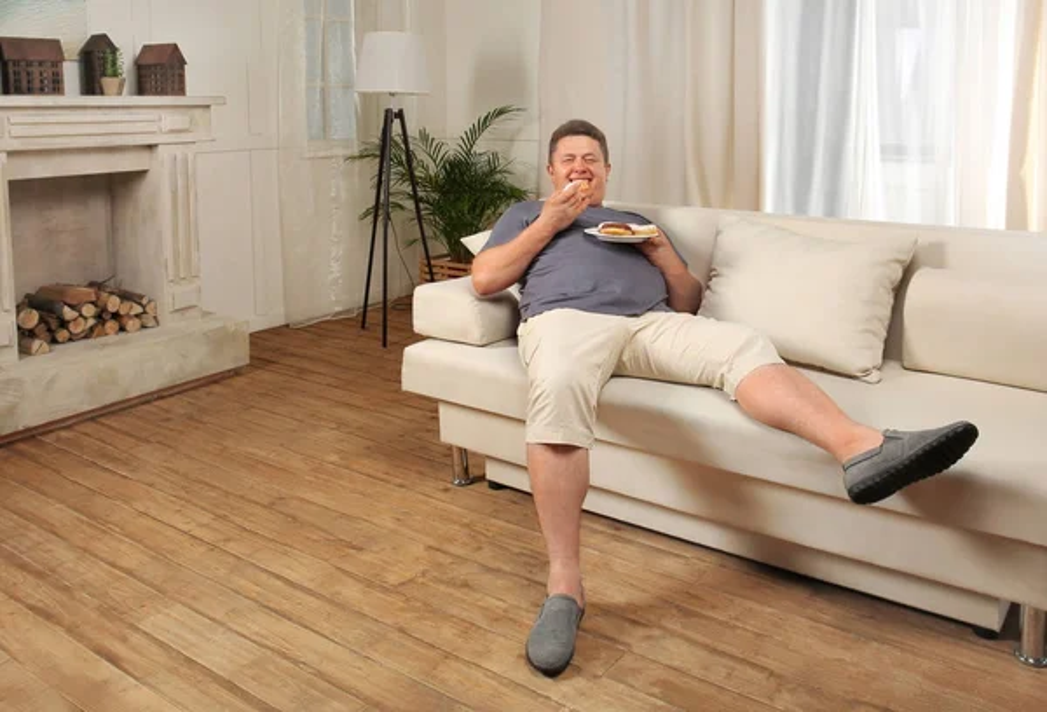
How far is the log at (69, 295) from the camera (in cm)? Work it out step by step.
Endpoints: (34, 293), (97, 298)
Real size ≈ 23.3 cm
Size in pixels = √((97 − 34)² + (298 − 293)²) = 63 px
Focal length ≈ 1080 px
Depth = focal length × real size ÷ size in pixels = 1080 × 23.3 ÷ 63 = 399.4 cm
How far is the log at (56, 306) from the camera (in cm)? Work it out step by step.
Endpoints: (26, 296), (79, 316)
Real size ≈ 20.4 cm
Size in pixels = √((79 − 26)² + (316 − 296)²) = 57 px
Depth = focal length × real size ÷ size in pixels = 1080 × 20.4 ÷ 57 = 386.5 cm
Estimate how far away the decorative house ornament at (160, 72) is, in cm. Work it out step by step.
Endpoints: (160, 43), (160, 95)
Real size ≈ 19.9 cm
Size in pixels = 95 − 43 = 52 px
Depth = focal length × real size ÷ size in pixels = 1080 × 19.9 ÷ 52 = 413.3 cm
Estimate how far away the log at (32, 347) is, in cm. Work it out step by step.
Endpoints: (18, 346), (50, 348)
Real size ≈ 11.1 cm
Size in pixels = √((50 − 18)² + (348 − 346)²) = 32 px
Depth = focal length × real size ÷ size in pixels = 1080 × 11.1 ÷ 32 = 374.6 cm
